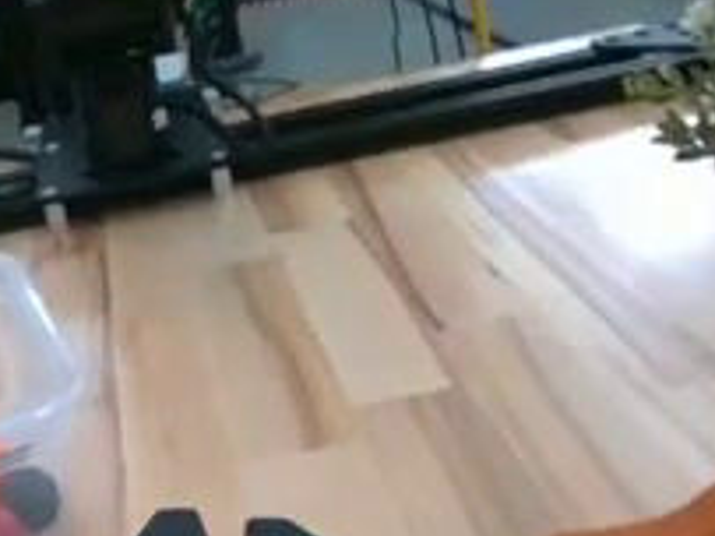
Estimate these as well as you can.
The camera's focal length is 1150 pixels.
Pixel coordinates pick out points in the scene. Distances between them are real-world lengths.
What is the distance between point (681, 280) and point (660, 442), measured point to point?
I get 133 millimeters.
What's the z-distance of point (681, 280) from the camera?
Close to 542 millimeters.
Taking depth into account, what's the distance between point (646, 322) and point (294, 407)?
The distance is about 151 millimeters.
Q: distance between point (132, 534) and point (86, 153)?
Around 394 millimeters, point to point.
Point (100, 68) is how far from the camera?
I'd say 709 millimeters.
